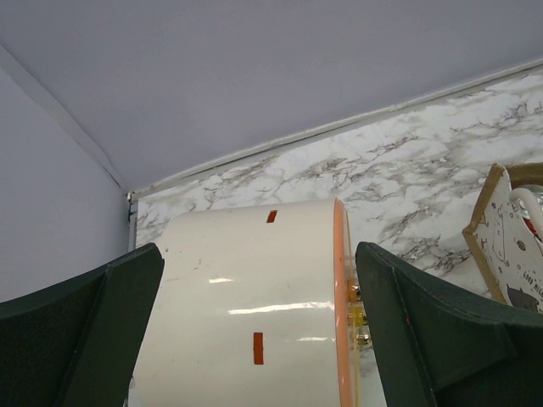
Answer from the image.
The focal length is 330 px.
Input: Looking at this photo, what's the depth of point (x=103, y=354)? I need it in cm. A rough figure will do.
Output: 10 centimetres
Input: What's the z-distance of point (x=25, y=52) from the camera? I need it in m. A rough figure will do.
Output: 0.49 metres
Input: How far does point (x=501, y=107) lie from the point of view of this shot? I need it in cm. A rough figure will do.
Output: 63 centimetres
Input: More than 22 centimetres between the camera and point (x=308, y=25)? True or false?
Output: true
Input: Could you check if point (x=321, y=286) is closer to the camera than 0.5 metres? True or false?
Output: true
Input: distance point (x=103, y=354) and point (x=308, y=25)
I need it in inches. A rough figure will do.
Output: 23 inches
